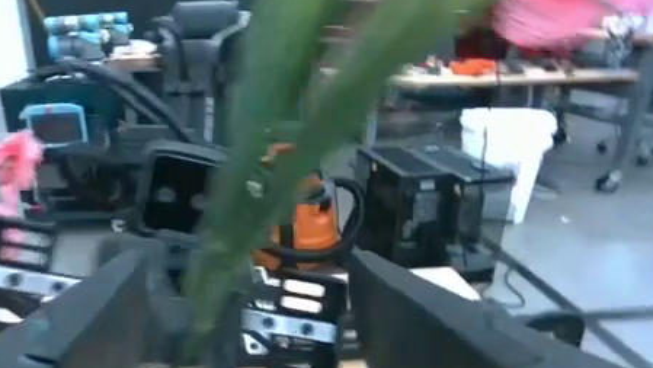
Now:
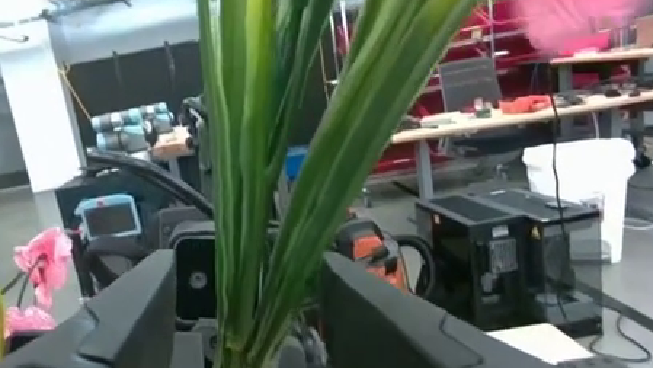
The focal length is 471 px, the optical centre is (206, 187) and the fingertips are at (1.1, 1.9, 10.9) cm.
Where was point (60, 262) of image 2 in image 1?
[28, 164]
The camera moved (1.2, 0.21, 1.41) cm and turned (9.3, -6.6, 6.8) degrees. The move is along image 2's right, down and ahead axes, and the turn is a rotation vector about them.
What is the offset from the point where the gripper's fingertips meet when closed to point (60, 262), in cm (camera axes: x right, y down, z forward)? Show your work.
Match in image 1: (28, 164)
Lens distortion: small
Corrected for the turn = (28, 164) rotated by (-9.3, 6.6, -6.8) degrees = (89, 258)
Parallax in x = 89 - 60 = 29 px
Pixels from centre = 89 - 206 = -117 px
Depth = (focal length × move right - pixels from centre × move ahead) / parallax = (471 × 1.2 - (-117) × 1.41) / 29 = (565.2 - (-164.97)) / 29 = 730.17 / 29 = 25.2 cm
Right of the camera = (x - centre x) × depth / focal length = (60 - 206) × 25.2 / 471 = -7.8 cm
Down from the camera = (y - centre y) × depth / focal length = (262 - 187) × 25.2 / 471 = 4.0 cm
From the fingertips = (right, down, depth) - fingertips = (-7.8, 4.0, 25.2) - (1.1, 1.9, 10.9) = (-8.9, 2.1, 14.3) cm
Between the fingers? no
